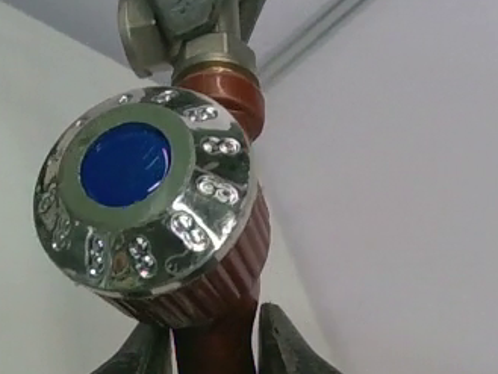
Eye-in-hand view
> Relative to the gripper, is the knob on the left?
Yes
